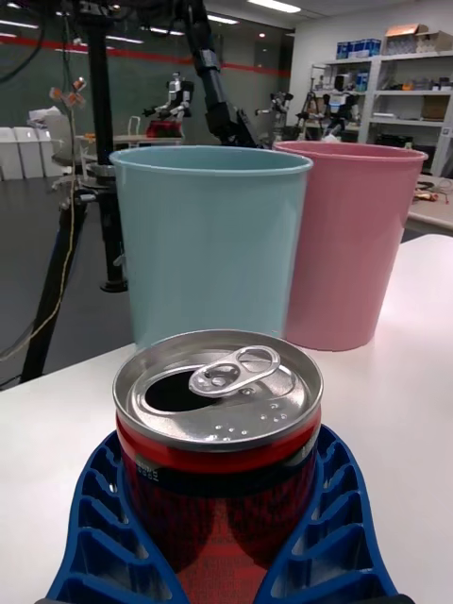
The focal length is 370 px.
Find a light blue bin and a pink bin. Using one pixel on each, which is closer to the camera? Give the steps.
Light blue bin: at (210, 246), depth ≈ 25.9 cm
Pink bin: at (351, 241), depth ≈ 37.8 cm
Depths: 25.9 < 37.8
Answer: light blue bin
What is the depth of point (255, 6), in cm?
646.8
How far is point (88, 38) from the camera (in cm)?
58.6
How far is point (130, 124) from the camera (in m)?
6.240
